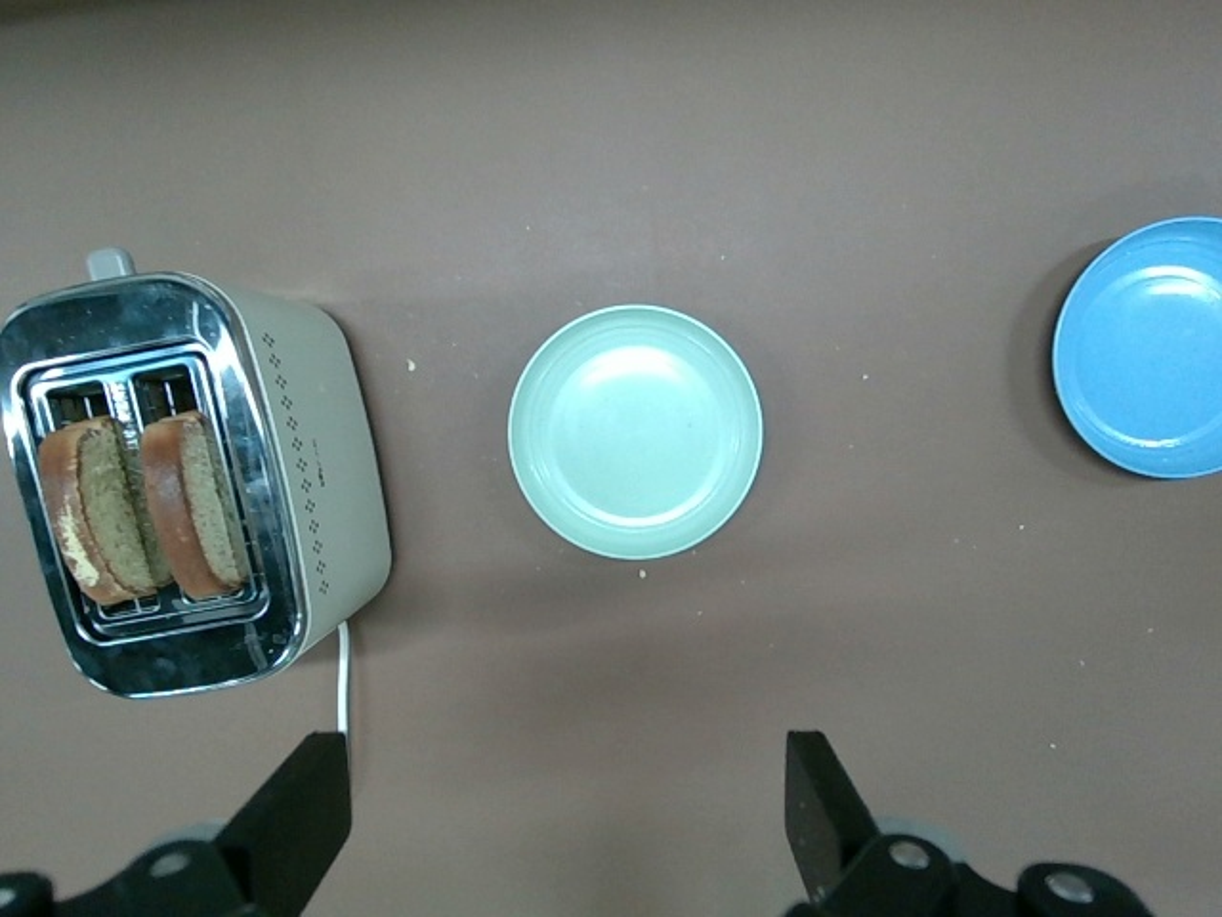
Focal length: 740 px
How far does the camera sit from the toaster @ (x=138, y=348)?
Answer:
41.7 cm
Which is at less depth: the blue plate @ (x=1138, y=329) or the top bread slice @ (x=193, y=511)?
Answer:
The top bread slice
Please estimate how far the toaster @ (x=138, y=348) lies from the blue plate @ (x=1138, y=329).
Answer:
70.0 cm
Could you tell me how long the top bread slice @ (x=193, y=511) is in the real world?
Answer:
10.0 cm
